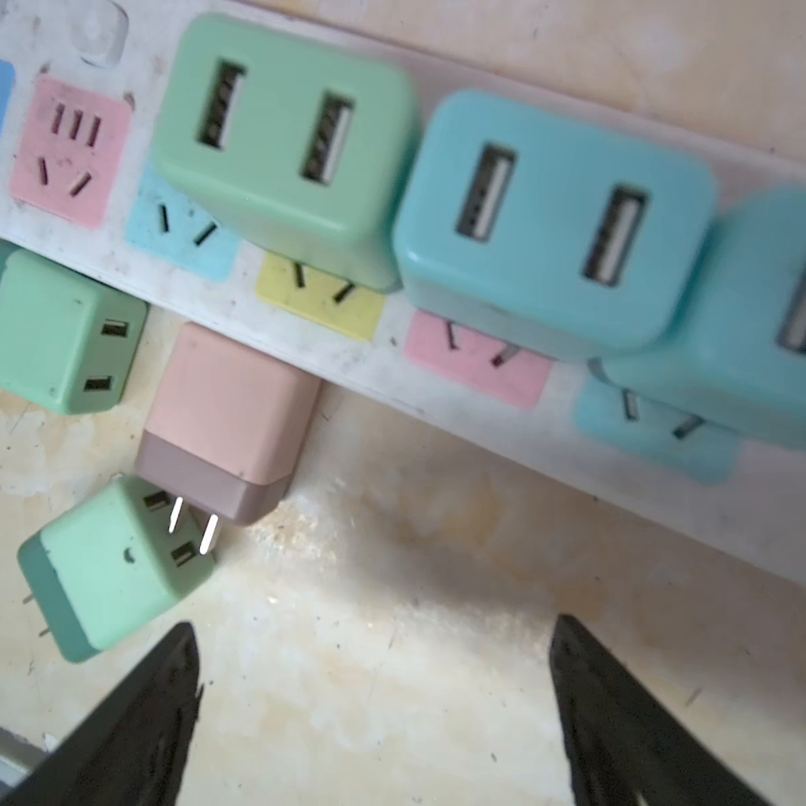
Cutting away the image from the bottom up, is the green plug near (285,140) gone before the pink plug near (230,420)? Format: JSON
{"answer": "no"}
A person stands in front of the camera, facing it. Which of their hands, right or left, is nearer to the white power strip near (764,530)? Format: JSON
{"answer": "left"}
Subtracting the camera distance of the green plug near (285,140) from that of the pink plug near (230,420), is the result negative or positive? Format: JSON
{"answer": "positive"}
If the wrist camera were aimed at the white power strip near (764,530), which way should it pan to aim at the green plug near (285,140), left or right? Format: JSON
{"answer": "left"}
